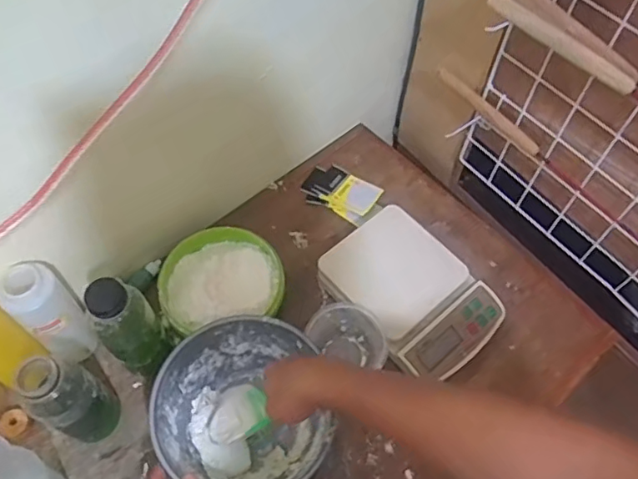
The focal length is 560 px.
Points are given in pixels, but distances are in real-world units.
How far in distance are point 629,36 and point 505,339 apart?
15.29 inches

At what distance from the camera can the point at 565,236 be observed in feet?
2.621

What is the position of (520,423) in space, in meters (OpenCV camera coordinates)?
(0.129, 0.118, 0.363)

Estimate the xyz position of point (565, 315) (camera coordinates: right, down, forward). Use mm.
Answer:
(332, 102, 760)

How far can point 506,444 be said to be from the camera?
367mm

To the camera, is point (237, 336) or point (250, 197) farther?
point (250, 197)

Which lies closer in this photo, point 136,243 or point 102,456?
point 102,456

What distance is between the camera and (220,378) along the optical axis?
2.336 ft

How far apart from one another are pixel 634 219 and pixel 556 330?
17.1cm

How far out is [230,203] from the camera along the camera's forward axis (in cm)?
85.2

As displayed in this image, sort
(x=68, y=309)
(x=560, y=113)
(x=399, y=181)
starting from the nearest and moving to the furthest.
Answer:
(x=68, y=309), (x=560, y=113), (x=399, y=181)

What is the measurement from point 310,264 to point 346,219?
9.1cm

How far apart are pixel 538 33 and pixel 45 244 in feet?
1.929

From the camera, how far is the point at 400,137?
1.019 m

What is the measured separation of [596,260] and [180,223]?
0.587 meters

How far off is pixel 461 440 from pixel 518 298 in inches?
16.69

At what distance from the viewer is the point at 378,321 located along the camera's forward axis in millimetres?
705

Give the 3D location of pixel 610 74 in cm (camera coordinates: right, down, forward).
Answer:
(28.7, -16.3, 55.7)

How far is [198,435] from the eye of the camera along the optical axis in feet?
2.179

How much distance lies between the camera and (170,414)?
0.640m

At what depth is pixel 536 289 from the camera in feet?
2.549

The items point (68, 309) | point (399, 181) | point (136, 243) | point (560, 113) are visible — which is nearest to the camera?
point (68, 309)

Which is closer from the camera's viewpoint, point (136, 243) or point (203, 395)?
point (203, 395)
